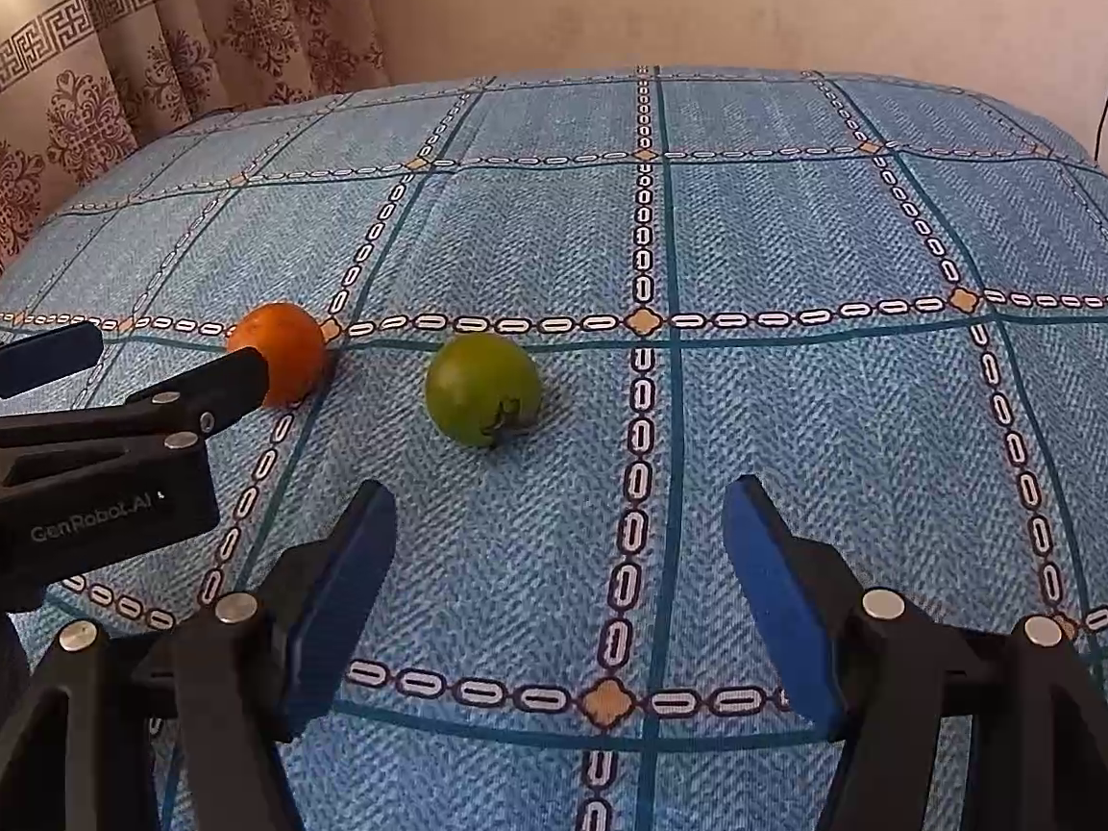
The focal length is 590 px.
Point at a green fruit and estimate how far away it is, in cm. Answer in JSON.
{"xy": [481, 390], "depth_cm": 17.1}
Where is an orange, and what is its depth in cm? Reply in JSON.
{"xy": [283, 349], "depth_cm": 19.3}
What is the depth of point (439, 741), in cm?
12.1
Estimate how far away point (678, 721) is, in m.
0.119
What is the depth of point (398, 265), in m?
0.254
